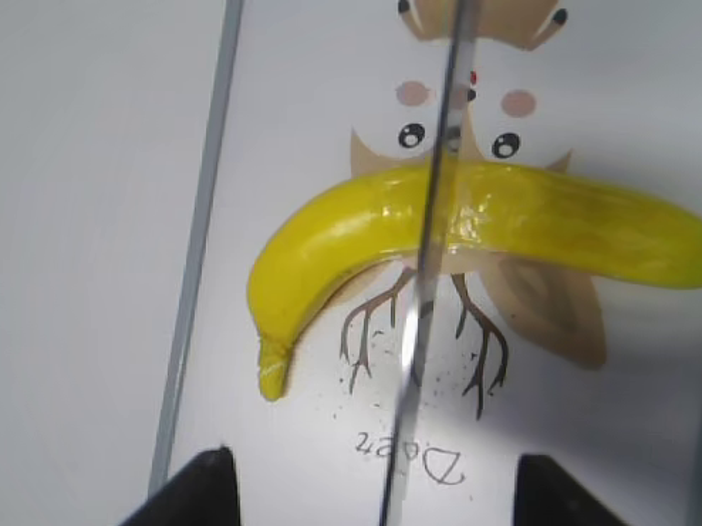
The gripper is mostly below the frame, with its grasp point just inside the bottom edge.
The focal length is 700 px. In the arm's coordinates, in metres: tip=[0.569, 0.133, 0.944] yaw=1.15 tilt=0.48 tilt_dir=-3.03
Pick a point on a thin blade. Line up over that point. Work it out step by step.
Thin blade: at (444, 171)
Spot straight below the gripper: (469, 423)
Offset right in the image: about -0.006 m
Offset up in the image: about 0.092 m
Image right, in the arm's axes = (cos(yaw), sin(yaw)) = (cos(1.15), sin(1.15)) = (0.408, 0.913)
Image up, in the arm's axes = (-sin(yaw), cos(yaw)) = (-0.913, 0.408)
Move = offset right * image right + offset up * image up = -0.006 * (0.408, 0.913) + 0.092 * (-0.913, 0.408) = (-0.086, 0.032) m
Target = tip + move = (0.569, 0.133) + (-0.086, 0.032) = (0.483, 0.165) m
Length of the move = sqrt((-0.086)^2 + 0.032^2) = 0.092 m
Lined up to begin with (within 0.02 m)? 0.092 >= 0.02, so no
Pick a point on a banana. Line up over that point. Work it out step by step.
Banana: at (598, 228)
Spot straight below the gripper: (469, 423)
Offset right in the image: about 0.046 m
Offset up in the image: about 0.070 m
Image right, in the arm's axes = (cos(yaw), sin(yaw)) = (cos(1.15), sin(1.15)) = (0.408, 0.913)
Image up, in the arm's axes = (-sin(yaw), cos(yaw)) = (-0.913, 0.408)
Move = offset right * image right + offset up * image up = 0.046 * (0.408, 0.913) + 0.070 * (-0.913, 0.408) = (-0.045, 0.071) m
Target = tip + move = (0.569, 0.133) + (-0.045, 0.071) = (0.524, 0.204) m
Length of the move = sqrt((-0.045)^2 + 0.071^2) = 0.084 m
Lined up to begin with (within 0.02 m)? 0.084 >= 0.02, so no
